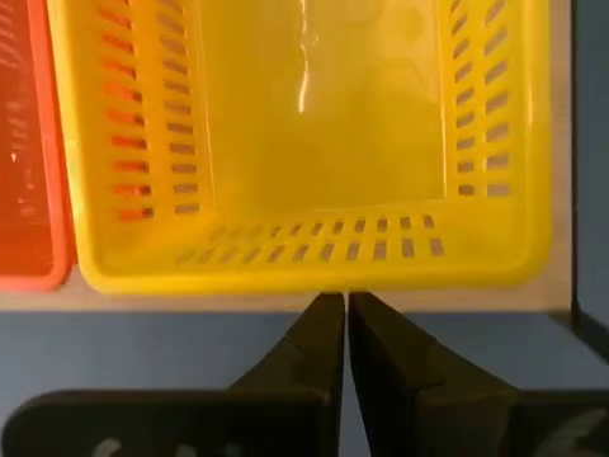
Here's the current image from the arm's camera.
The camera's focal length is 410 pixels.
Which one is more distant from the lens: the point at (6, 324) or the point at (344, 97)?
point at (6, 324)
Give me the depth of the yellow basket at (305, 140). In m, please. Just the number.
0.187
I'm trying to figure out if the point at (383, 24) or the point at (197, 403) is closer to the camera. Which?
point at (197, 403)
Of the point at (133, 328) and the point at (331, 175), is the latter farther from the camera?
No
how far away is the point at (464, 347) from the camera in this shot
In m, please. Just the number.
0.202
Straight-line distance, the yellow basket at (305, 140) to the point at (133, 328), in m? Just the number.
0.152
